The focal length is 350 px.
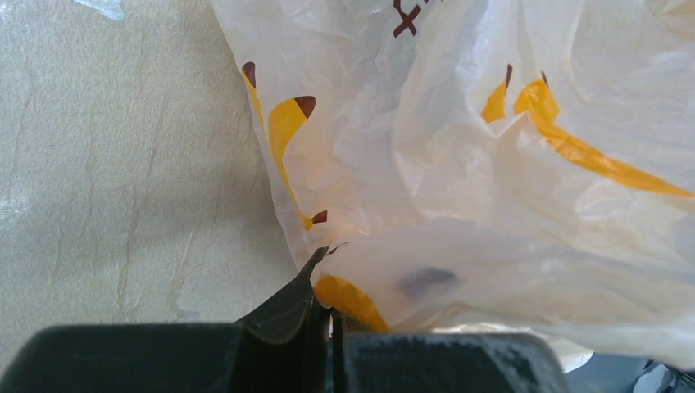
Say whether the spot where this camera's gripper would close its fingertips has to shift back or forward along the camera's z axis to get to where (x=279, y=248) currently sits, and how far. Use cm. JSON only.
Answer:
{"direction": "forward", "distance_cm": 4.3}

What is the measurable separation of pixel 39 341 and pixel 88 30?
0.13 metres

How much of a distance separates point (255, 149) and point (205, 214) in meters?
0.04

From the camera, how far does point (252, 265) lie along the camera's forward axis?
18.6 cm

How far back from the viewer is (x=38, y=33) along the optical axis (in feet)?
0.38

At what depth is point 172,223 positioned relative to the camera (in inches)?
6.21

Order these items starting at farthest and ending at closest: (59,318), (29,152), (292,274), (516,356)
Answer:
(292,274)
(59,318)
(29,152)
(516,356)

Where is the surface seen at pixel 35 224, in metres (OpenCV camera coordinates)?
(-0.120, 0.010, 0.132)

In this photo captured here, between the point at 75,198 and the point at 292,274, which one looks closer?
the point at 75,198

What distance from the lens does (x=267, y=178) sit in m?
0.17

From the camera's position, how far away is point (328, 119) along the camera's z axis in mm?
165

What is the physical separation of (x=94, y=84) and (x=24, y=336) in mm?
108

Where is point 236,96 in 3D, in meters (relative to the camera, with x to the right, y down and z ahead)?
(-0.051, -0.045, 0.153)

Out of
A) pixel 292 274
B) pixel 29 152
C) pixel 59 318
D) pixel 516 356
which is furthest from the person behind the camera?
pixel 292 274

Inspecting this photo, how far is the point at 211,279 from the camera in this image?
17.7cm

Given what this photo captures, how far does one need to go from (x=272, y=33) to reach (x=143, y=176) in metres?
0.08

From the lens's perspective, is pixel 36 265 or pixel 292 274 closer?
pixel 36 265

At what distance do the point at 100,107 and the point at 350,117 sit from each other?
10.1cm

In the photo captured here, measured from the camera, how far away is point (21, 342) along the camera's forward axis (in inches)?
5.65

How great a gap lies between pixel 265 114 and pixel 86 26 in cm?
6.7

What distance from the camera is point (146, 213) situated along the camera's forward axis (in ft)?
0.49

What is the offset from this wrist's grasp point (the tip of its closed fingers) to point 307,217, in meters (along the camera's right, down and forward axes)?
(-0.011, -0.017, 0.000)

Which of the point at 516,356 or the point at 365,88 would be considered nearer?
the point at 516,356

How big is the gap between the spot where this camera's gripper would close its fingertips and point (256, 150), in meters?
0.06

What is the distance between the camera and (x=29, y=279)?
13.7cm

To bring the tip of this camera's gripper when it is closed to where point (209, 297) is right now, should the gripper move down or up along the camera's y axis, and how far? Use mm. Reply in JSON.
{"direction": "down", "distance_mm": 26}

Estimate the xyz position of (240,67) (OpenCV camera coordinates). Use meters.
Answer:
(-0.047, -0.055, 0.146)
